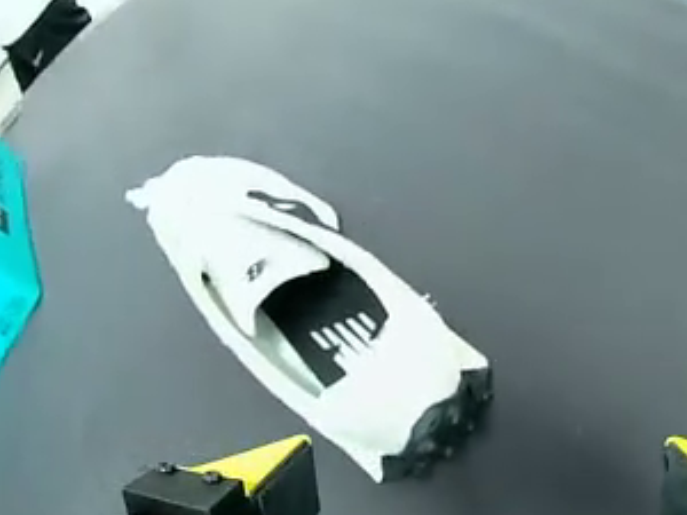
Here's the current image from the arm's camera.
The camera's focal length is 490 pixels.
### Please tell me the depth of the shoe seen at (314, 323) as seen from the camera. Answer in m. Tell me briefly.
Depth: 0.270 m.

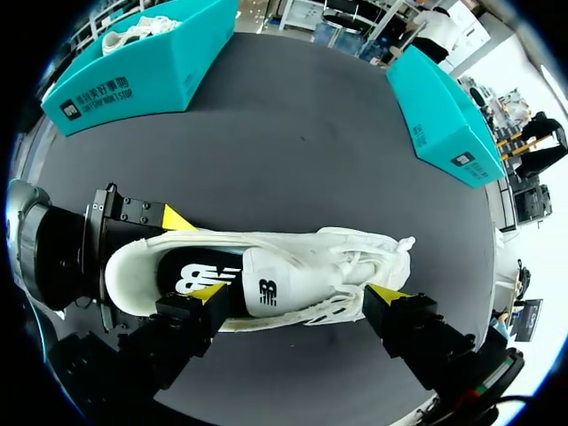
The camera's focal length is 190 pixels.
### Please tell me the depth of the dark insole seen at (191, 276) as seen from the camera. Answer in m. Tell me briefly.
Depth: 0.140 m.

